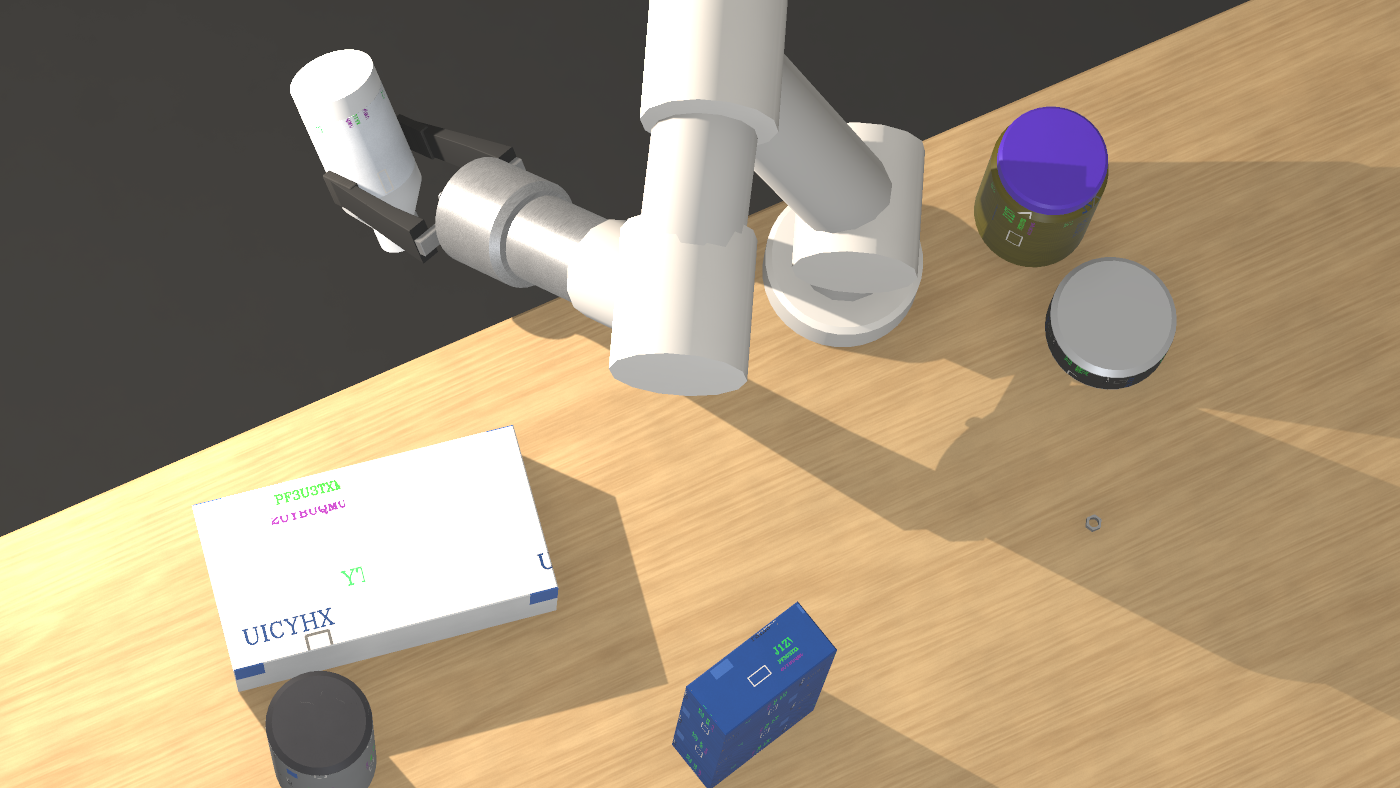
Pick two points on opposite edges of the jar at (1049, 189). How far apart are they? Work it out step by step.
Real size ≈ 7.6 cm
Endpoints: (988, 165), (1095, 208)
Size in the image = √((1095 - 988)² + (208 - 165)²) = 115 px
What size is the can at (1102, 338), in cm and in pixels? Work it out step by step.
Real size ≈ 9.0 cm
Endpoints: (1081, 382), (1140, 264)
Size in the image = √((1140 - 1081)² + (382 - 264)²) = 132 px
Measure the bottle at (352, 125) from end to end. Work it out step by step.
Real size ≈ 10.1 cm
Endpoints: (322, 55), (386, 202)
Size in the image = √((386 - 322)² + (202 - 55)²) = 160 px
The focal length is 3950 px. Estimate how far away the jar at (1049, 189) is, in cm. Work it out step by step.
Depth = focal length · real size / size in the image = 3950 · 7.6 / 115 = 261.0 cm
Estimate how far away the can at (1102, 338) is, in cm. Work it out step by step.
Depth = focal length · real size / size in the image = 3950 · 9.0 / 132 = 269.3 cm
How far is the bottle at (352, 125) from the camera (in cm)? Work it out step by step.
Depth = focal length · real size / size in the image = 3950 · 10.1 / 160 = 249.3 cm
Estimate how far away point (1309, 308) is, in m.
2.680
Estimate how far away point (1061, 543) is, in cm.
262.1
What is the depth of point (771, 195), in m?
3.337
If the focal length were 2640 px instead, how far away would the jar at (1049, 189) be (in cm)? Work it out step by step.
Depth = focal length · real size / size in the image = 2640 · 7.6 / 115 = 174.5 cm
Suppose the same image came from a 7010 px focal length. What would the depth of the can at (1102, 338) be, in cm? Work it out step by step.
Depth = focal length · real size / size in the image = 7010 · 9.0 / 132 = 478.0 cm
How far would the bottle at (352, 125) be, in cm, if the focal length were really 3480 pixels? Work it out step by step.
Depth = focal length · real size / size in the image = 3480 · 10.1 / 160 = 219.7 cm
